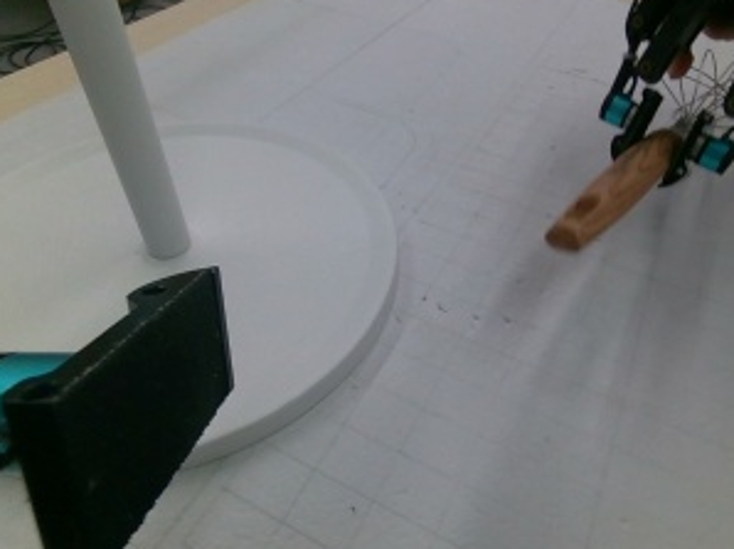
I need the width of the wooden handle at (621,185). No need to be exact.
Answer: Best guess: 0.02 metres.
